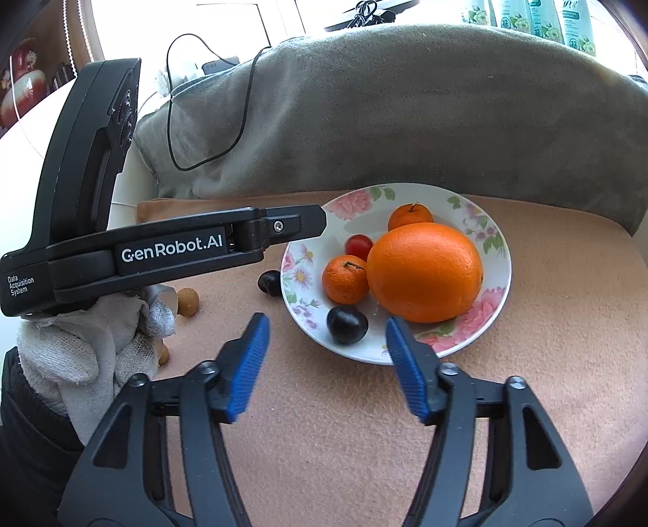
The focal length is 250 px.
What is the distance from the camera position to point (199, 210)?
1.251ft

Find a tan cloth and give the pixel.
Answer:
(547, 365)

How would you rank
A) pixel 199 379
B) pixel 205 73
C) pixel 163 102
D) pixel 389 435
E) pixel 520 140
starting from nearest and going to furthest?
pixel 199 379 → pixel 389 435 → pixel 520 140 → pixel 205 73 → pixel 163 102

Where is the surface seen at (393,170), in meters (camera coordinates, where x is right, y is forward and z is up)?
(0.070, 0.238, 0.087)

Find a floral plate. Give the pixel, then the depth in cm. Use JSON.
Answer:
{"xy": [496, 259], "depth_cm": 15.2}

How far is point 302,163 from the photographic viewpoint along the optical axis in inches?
10.19

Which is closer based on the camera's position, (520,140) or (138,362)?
(138,362)

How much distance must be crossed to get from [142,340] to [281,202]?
24.6 centimetres

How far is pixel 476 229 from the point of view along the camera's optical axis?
180 millimetres

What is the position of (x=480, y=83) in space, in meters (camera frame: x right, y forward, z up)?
(0.128, 0.138, 0.142)

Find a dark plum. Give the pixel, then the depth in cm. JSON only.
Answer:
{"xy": [347, 324], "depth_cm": 14.1}

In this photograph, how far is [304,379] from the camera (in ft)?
0.519

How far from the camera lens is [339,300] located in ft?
0.583

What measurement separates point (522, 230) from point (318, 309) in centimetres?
20.4

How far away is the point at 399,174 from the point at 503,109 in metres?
0.128

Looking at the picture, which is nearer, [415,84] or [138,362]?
[138,362]

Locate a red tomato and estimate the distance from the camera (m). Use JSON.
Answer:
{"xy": [358, 245], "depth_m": 0.202}

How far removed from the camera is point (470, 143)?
184 mm

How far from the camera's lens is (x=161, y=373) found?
0.596 ft

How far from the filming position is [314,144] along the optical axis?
0.235 m

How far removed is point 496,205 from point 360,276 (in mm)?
169
